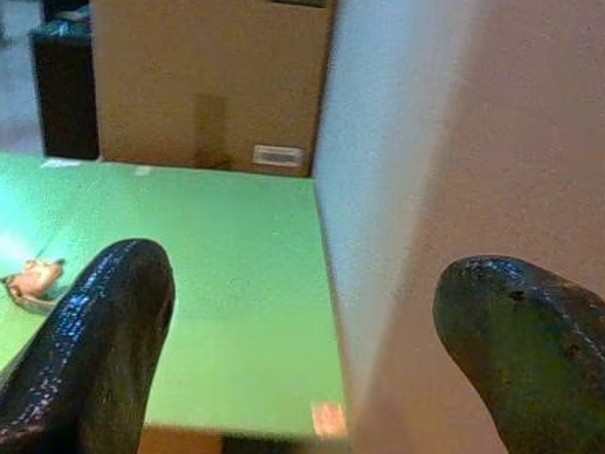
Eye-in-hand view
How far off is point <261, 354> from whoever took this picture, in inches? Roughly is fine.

19 inches

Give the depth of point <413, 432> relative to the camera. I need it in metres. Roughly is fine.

0.41 metres

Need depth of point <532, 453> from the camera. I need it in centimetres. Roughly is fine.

8 centimetres

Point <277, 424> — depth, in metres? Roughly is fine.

0.42 metres

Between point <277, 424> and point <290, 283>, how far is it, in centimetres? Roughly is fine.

19 centimetres

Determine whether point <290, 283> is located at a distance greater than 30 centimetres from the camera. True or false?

true

